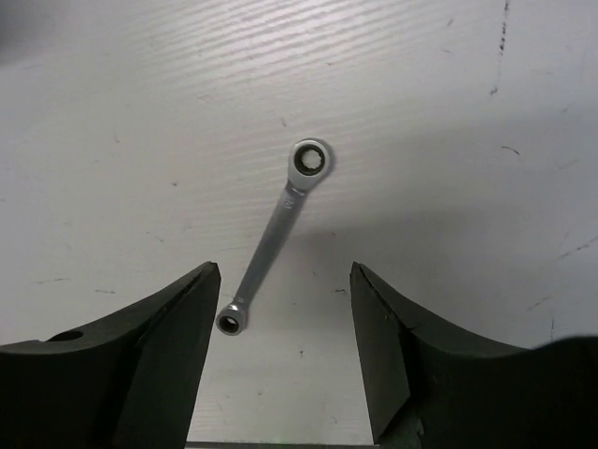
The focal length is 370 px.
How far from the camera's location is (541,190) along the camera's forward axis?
7.07 inches

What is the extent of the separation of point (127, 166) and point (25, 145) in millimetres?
69

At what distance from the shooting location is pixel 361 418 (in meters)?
0.26

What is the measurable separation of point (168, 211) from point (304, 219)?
0.08 metres

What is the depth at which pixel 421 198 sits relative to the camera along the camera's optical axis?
0.629ft

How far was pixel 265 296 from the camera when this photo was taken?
0.23m

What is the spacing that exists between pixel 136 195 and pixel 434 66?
17.9 cm

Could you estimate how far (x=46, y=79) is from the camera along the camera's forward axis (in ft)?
0.67

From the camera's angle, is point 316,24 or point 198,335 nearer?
point 198,335

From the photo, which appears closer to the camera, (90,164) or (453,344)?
(453,344)

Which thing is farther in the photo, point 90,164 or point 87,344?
point 90,164

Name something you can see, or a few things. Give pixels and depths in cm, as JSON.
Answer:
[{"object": "short silver steel wrench", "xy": [271, 238], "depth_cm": 21.4}, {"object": "white counter", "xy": [448, 112], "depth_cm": 17.4}]

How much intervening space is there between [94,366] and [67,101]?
0.20 meters

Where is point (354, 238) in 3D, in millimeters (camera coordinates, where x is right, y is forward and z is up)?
(31, 207, -5)

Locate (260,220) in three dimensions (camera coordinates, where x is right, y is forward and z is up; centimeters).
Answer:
(-2.3, 21.3, 0.6)

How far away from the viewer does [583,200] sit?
178 mm

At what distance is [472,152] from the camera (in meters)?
0.18

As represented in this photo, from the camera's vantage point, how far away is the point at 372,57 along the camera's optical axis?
0.17 metres
